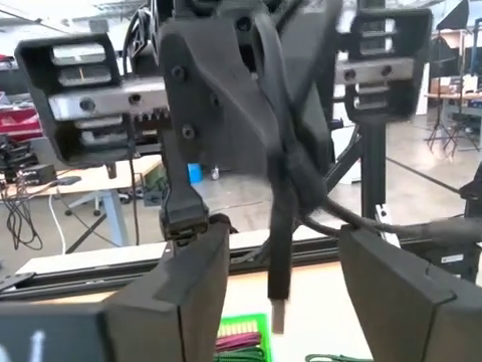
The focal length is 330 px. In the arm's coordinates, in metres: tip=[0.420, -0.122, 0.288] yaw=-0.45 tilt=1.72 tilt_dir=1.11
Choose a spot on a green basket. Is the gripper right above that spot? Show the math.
Green basket: at (236, 325)
Where the gripper would land: (287, 240)
Gap right in the image ≈ -0.051 m
Gap up in the image ≈ 0.267 m (measured in the arm's xy plane; from this camera angle, the point appears below the landing spot)
Image right, in the arm's axes = (cos(yaw), sin(yaw)) = (cos(-0.45), sin(-0.45)) = (0.900, -0.435)
Image up, in the arm's axes = (-sin(yaw), cos(yaw)) = (0.435, 0.900)
Move = gap right × image right + gap up × image up = -0.051 × (0.900, -0.435) + 0.267 × (0.435, 0.900) = (0.070, 0.262) m
New position = tip + move = (0.420, -0.122) + (0.070, 0.262) = (0.490, 0.140) m
Length of the move = √(0.070² + 0.262²) = 0.271 m
Lined up (within 0.02 m)? 0.271 ≥ 0.02, so no
